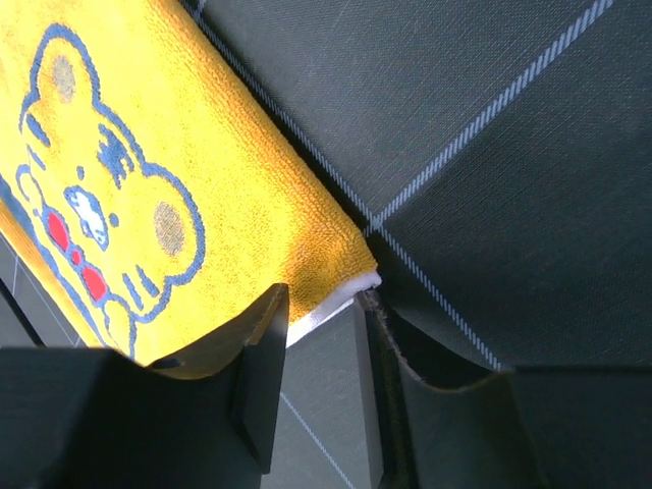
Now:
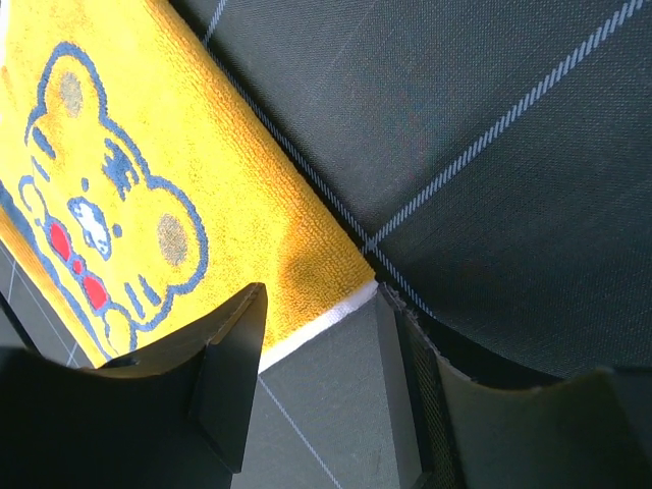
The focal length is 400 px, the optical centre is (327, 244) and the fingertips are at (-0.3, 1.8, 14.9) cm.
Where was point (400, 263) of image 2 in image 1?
[408, 243]
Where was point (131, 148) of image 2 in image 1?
[126, 134]
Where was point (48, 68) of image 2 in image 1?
[40, 52]
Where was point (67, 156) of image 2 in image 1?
[62, 143]
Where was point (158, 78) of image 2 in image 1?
[150, 60]
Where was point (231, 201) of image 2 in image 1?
[229, 187]
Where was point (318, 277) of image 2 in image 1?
[322, 264]
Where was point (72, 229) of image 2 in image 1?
[70, 219]
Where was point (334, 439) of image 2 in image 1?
[340, 430]
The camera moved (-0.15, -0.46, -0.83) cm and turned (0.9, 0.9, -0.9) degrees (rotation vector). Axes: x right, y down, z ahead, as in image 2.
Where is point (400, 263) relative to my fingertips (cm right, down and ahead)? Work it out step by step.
In image 1: (408, 243)
Lens distortion: small
Without the rotation = (408, 243) rotated by (-0.9, -0.9, 0.9) degrees = (401, 250)
Shift in y = 250 - 263 = -13 px
Pixels from centre = 250 - 244 = 6 px
Depth = (focal length * move down - pixels from centre * move ahead) / shift = (400 * (-0.46) - 6 * (-0.83)) / (-13) = (-184 - (-4.98)) / (-13) = -179.02 / (-13) = 13.8 cm
Right of the camera = (x - centre x) * depth / focal length = (400 - 327) * 13.8 / 400 = 2.5 cm
Down from the camera = (y - centre y) * depth / focal length = (263 - 244) * 13.8 / 400 = 0.7 cm
Offset = (right, down, depth) - fingertips = (2.5, 0.7, 13.8) - (-0.3, 1.8, 14.9) = (2.8, -1.1, -1.1) cm
Would closing now pinch that exact spot? maybe
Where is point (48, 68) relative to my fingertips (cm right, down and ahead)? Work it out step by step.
In image 1: (40, 52)
Lens distortion: small
Without the rotation = (40, 52) rotated by (-0.9, -0.9, 0.9) degrees = (36, 53)
Shift in y = 53 - 68 = -15 px
Pixels from centre = 53 - 244 = -191 px
Depth = (focal length * move down - pixels from centre * move ahead) / shift = (400 * (-0.46) - (-191) * (-0.83)) / (-15) = (-184 - 158.53) / (-15) = -342.53 / (-15) = 22.8 cm
Right of the camera ≈ -16.1 cm
Down from the camera ≈ -10.2 cm
Offset = (right, down, depth) - fingertips = (-16.1, -10.2, 22.8) - (-0.3, 1.8, 14.9) = (-15.8, -12.0, 7.9) cm
Would closing now pinch that exact spot? no
